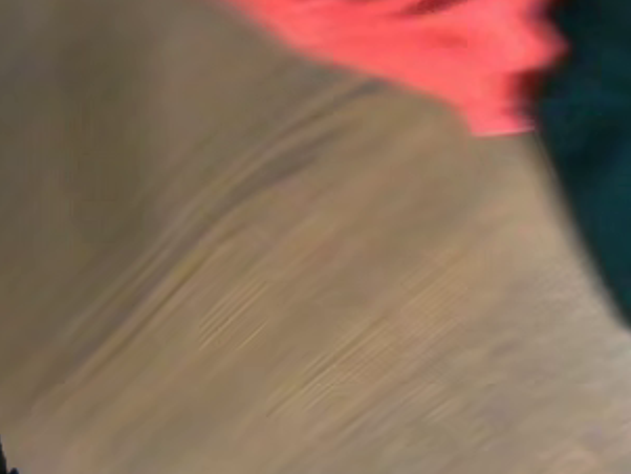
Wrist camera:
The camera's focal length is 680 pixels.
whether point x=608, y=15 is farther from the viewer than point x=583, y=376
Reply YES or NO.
NO.

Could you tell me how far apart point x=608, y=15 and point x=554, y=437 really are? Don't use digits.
Seven inches.

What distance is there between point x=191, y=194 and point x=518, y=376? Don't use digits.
Seven inches.

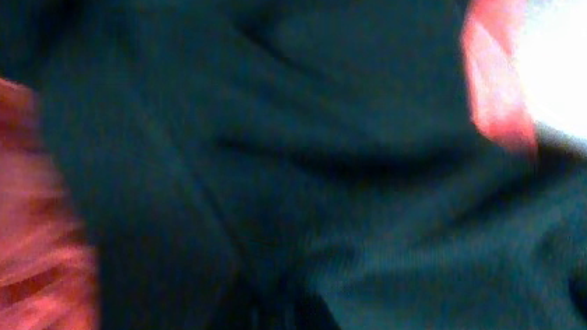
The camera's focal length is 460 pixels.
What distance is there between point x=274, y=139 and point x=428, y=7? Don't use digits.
Three inches.

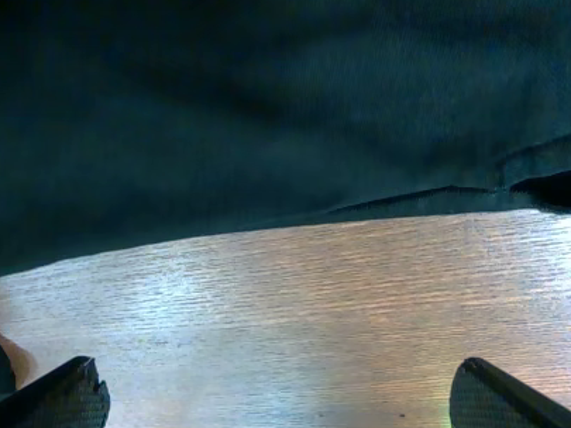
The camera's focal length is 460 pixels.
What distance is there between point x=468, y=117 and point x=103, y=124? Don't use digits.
Five inches.

